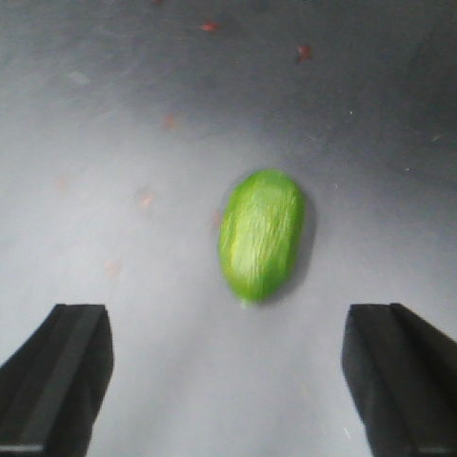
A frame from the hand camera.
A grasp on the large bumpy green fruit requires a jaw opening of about 4.9cm.
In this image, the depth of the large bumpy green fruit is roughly 28.8cm.
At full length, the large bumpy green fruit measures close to 8.9cm.
